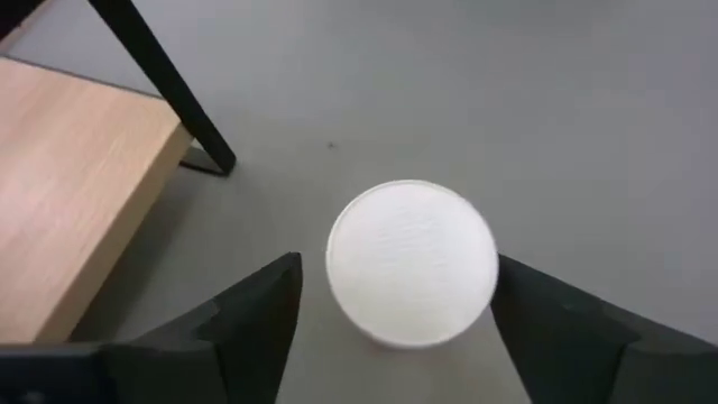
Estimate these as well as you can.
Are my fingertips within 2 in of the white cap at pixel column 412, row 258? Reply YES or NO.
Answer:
YES
